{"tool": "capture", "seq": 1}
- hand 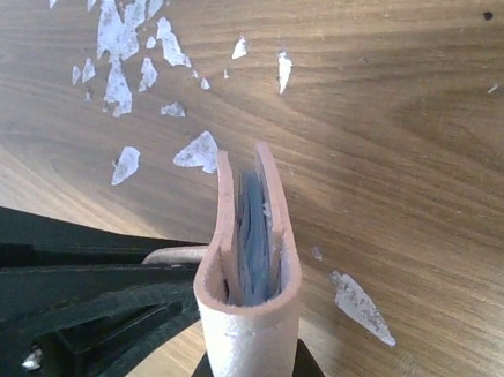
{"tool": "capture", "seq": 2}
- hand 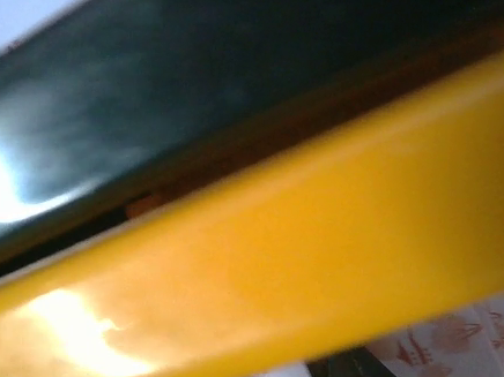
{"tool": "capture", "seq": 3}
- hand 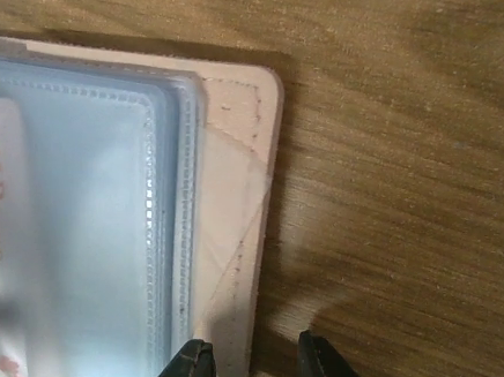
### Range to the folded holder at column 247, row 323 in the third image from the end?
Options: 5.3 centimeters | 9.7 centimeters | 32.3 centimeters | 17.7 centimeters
5.3 centimeters

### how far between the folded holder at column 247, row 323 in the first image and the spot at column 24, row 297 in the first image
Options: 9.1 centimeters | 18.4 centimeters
9.1 centimeters

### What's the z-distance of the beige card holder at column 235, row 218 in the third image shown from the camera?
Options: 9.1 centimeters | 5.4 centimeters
9.1 centimeters

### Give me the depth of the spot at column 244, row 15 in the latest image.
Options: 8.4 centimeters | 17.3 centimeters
8.4 centimeters

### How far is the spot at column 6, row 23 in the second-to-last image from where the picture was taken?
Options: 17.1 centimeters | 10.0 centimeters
10.0 centimeters

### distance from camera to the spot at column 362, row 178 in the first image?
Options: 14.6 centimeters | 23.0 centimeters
14.6 centimeters

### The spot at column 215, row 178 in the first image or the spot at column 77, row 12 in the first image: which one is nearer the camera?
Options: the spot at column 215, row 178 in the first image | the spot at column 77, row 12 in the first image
the spot at column 215, row 178 in the first image

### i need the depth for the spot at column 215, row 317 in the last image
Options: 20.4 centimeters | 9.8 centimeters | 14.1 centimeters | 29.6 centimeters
9.8 centimeters

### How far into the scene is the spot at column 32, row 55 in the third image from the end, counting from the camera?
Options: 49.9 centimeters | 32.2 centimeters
32.2 centimeters

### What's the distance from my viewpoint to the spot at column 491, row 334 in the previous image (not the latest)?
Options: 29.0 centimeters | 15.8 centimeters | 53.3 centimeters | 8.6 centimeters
8.6 centimeters

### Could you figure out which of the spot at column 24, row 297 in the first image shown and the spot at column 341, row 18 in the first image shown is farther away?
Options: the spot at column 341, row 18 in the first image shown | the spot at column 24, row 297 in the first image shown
the spot at column 341, row 18 in the first image shown

